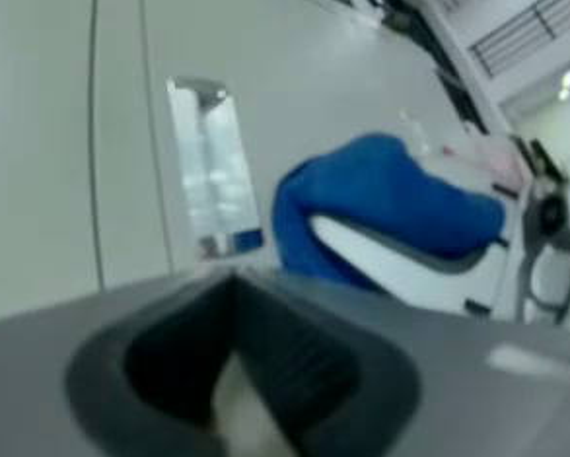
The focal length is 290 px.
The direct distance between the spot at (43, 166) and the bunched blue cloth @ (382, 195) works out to 150 mm.
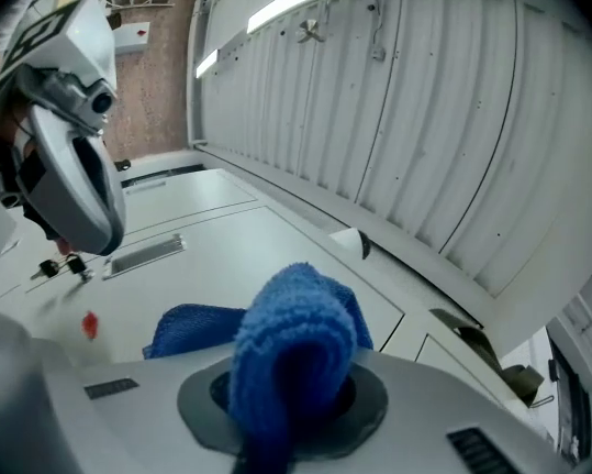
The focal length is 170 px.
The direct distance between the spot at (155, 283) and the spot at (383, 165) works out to 1317 mm.
